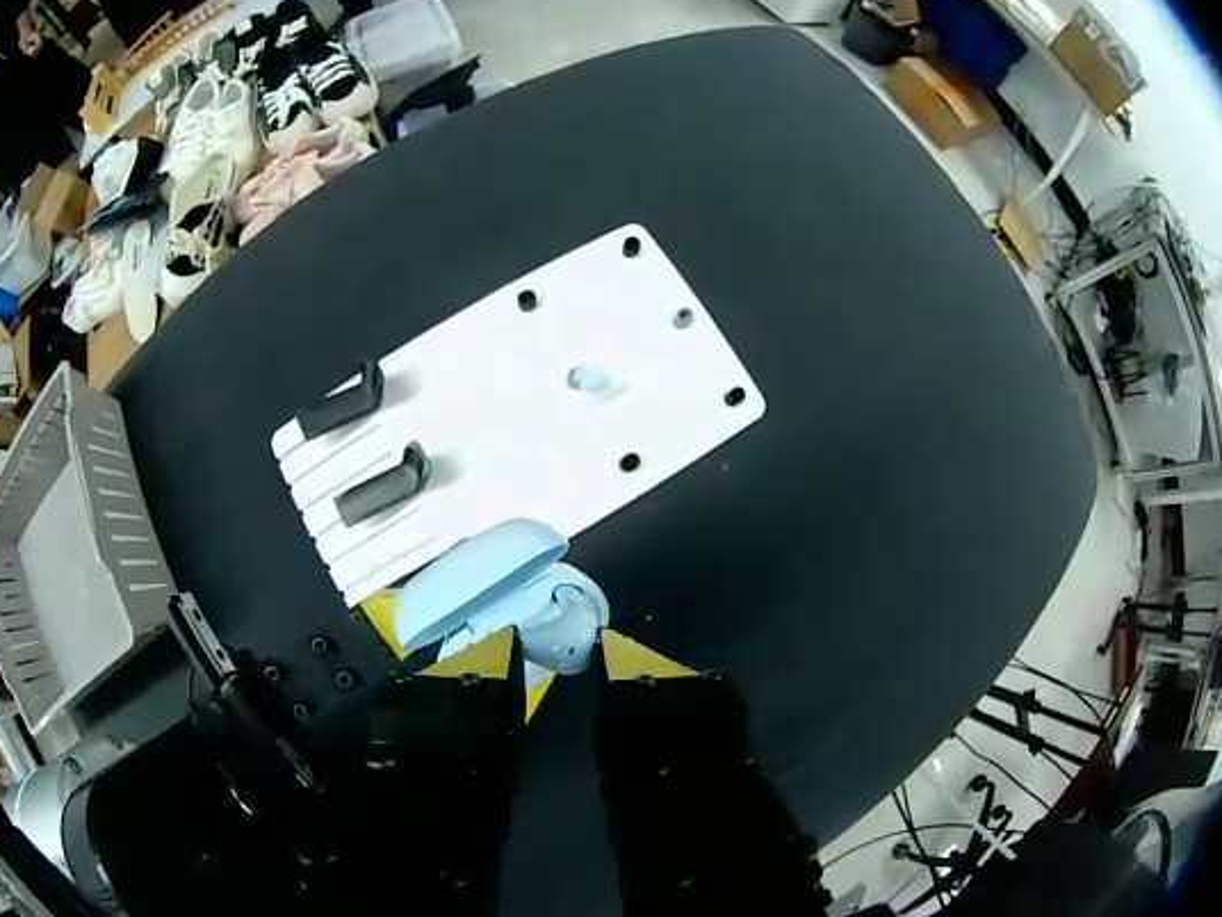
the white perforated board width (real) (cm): 15.7
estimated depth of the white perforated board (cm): 29.1
